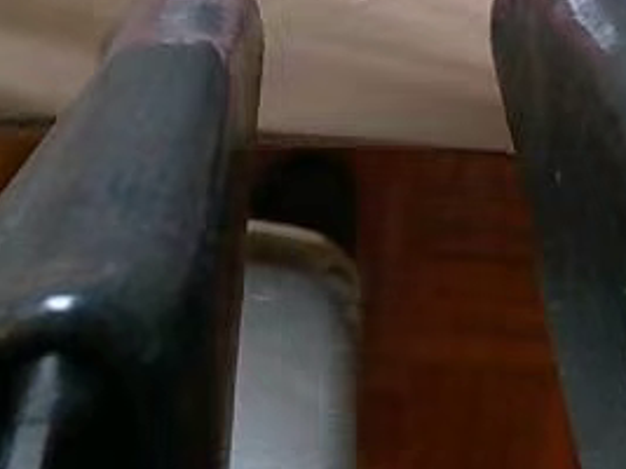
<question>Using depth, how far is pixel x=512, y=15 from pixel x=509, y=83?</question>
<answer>7 millimeters.</answer>
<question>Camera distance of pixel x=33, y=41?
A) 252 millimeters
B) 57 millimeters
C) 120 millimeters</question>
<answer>A)</answer>
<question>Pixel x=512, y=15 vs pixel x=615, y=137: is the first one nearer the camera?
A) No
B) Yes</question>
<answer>A)</answer>
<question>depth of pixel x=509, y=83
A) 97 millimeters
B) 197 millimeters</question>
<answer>A)</answer>
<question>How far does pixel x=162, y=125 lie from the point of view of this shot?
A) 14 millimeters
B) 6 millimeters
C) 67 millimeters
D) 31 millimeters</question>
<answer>C)</answer>
